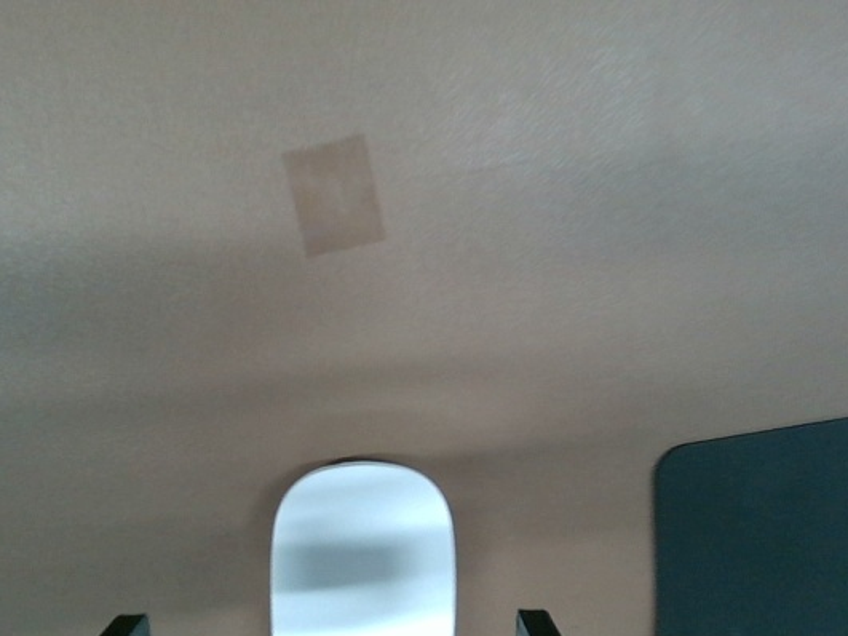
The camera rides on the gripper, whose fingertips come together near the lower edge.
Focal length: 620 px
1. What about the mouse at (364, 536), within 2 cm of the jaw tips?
no
